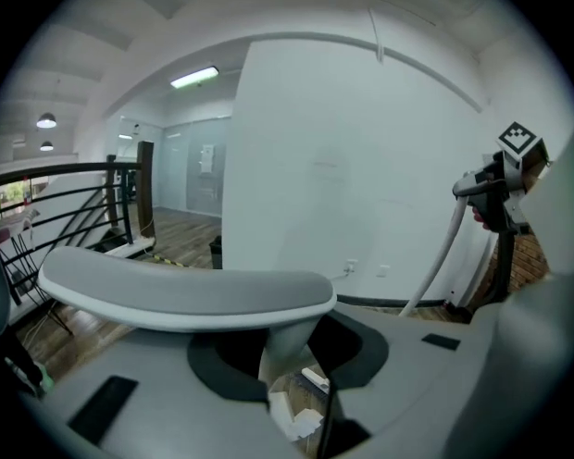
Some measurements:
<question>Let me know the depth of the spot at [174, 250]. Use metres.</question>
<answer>1.406 m</answer>
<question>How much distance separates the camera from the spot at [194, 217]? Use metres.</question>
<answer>2.747 m</answer>
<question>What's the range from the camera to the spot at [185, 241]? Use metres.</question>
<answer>1.665 m</answer>
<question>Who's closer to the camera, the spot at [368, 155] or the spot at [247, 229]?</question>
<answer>the spot at [368, 155]</answer>
